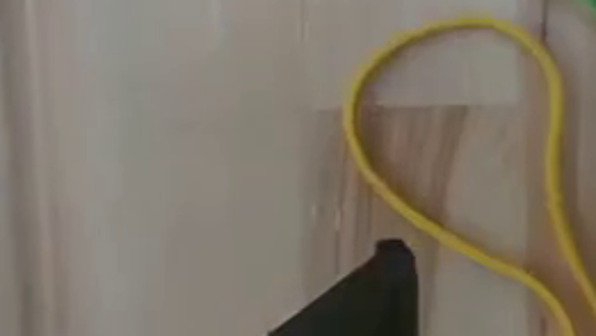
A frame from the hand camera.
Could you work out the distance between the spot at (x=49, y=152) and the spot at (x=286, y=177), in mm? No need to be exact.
47 mm

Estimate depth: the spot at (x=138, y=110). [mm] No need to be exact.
153 mm

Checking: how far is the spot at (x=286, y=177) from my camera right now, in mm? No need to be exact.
148 mm

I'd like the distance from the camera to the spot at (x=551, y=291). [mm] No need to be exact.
139 mm

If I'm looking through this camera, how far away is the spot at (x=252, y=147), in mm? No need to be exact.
149 mm

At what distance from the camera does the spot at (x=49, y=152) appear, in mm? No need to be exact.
158 mm

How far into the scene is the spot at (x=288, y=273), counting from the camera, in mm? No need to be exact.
150 mm

